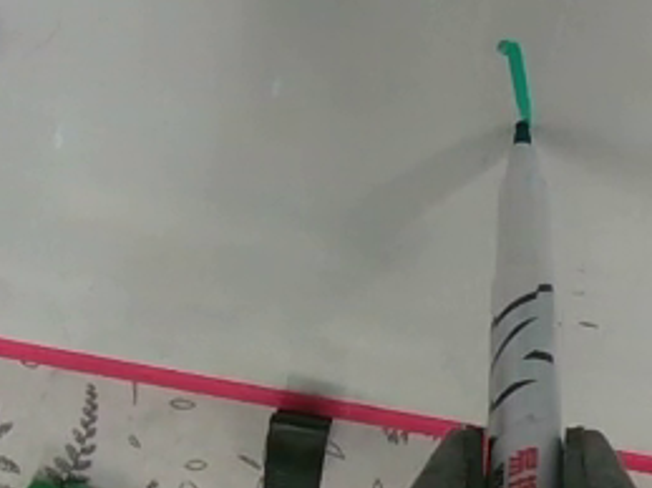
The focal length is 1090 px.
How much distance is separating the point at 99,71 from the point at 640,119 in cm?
9.3

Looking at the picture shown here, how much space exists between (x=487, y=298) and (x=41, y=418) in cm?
12.3

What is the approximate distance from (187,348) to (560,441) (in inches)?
5.11

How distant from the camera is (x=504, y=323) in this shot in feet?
0.51

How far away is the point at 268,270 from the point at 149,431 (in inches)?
2.92

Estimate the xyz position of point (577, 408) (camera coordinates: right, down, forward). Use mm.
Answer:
(57, 37, 239)

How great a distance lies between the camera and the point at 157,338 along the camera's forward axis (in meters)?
0.25

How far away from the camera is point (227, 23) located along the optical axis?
7.30 inches

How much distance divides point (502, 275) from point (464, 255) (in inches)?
1.95

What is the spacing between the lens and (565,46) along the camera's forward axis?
0.571 feet

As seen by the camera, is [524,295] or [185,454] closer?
[524,295]

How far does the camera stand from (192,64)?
19.3 cm

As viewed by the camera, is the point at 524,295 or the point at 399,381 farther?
the point at 399,381

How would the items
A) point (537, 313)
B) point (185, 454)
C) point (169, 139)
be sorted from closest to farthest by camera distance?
point (537, 313) → point (169, 139) → point (185, 454)

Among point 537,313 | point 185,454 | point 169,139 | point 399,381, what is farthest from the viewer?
point 185,454

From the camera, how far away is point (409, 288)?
22.2 cm

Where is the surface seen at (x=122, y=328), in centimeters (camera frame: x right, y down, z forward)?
(-4.3, 1.9, 24.9)

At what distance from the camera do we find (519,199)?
173 millimetres

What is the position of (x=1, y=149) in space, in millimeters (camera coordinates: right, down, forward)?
(-59, -17, 217)

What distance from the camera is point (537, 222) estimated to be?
0.17 meters

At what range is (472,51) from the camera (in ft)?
0.59

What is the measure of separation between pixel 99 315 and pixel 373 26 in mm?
102
